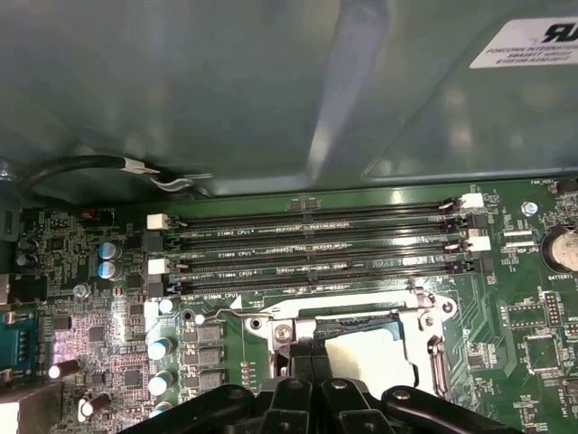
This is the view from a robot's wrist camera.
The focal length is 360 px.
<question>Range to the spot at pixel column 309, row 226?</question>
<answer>17.9 cm</answer>
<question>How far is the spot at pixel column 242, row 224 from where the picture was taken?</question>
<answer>17.8 cm</answer>
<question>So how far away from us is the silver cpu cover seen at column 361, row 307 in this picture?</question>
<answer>17.2 cm</answer>
